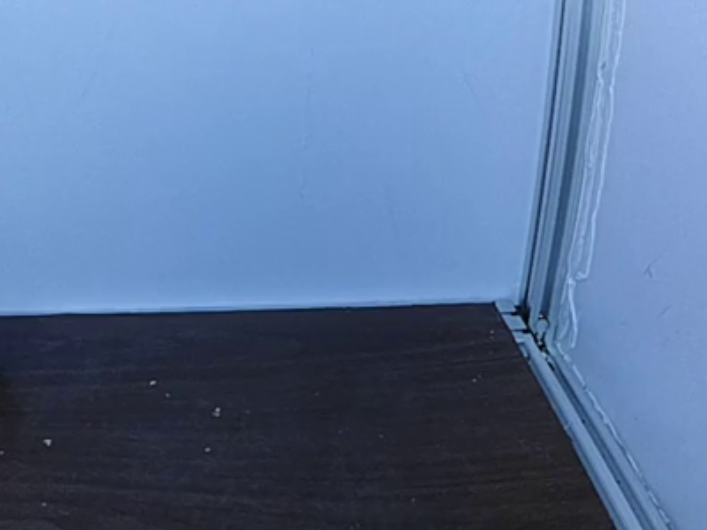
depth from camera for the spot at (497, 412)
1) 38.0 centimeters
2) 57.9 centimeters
1) 38.0 centimeters
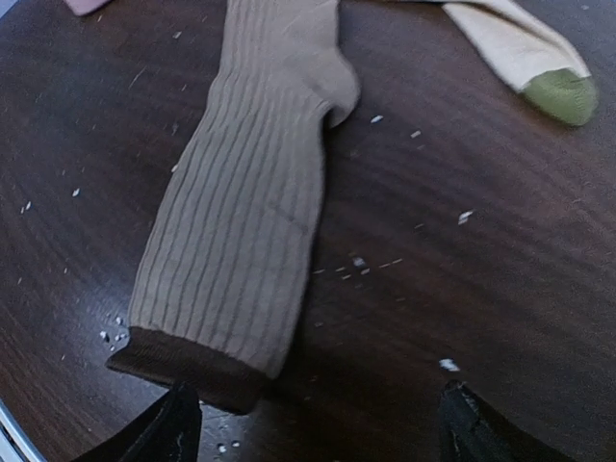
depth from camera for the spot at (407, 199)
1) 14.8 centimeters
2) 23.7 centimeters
1) 14.8 centimeters
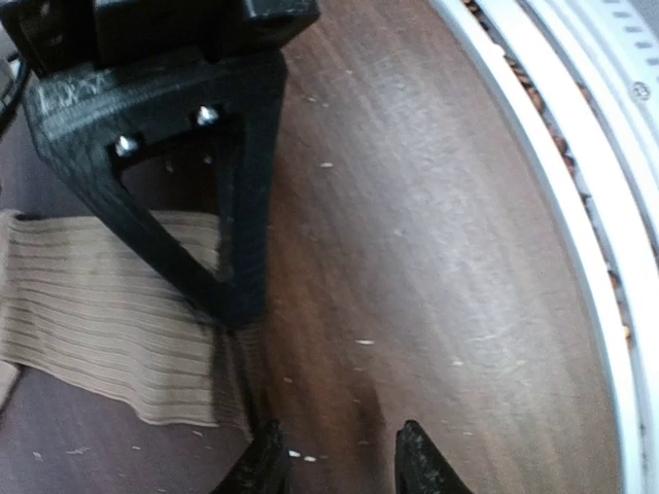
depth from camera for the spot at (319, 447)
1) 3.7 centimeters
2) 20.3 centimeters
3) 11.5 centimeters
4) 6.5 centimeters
3) 11.5 centimeters
